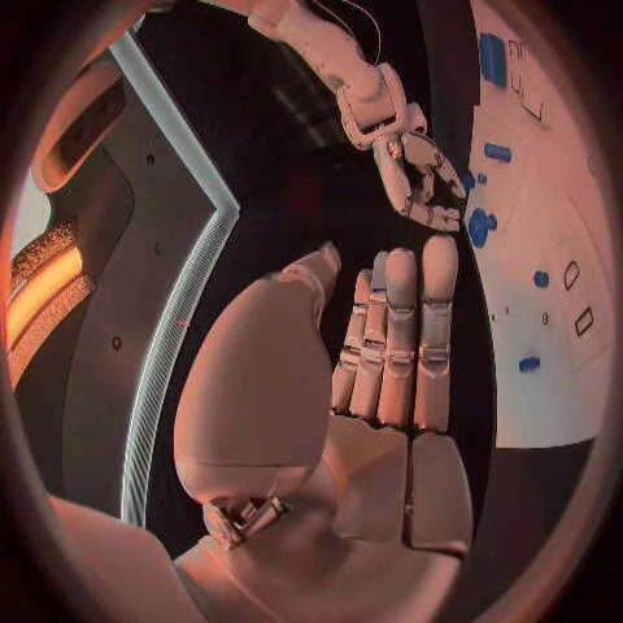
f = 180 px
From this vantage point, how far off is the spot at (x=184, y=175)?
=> Close to 116.1 cm.
